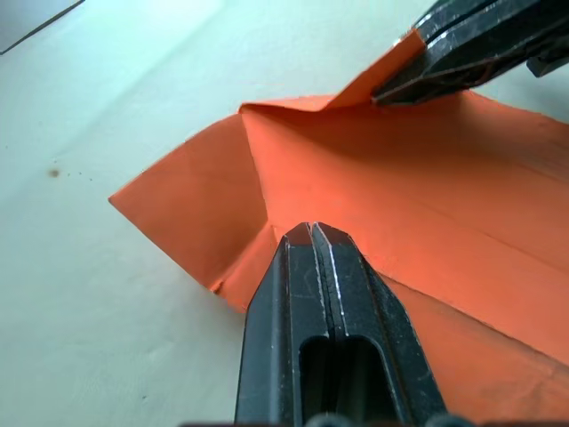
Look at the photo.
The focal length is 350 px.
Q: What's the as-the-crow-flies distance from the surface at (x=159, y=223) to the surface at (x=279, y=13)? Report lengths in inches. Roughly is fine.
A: 5
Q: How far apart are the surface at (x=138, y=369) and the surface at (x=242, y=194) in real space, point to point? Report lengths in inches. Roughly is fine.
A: 2
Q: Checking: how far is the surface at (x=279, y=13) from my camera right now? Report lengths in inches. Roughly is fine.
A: 7
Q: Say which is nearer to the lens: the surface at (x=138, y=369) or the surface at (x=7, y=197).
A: surface at (x=138, y=369)
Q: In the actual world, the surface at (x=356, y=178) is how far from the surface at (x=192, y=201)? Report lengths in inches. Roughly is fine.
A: 2
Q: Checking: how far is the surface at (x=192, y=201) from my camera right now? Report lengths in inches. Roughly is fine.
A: 4
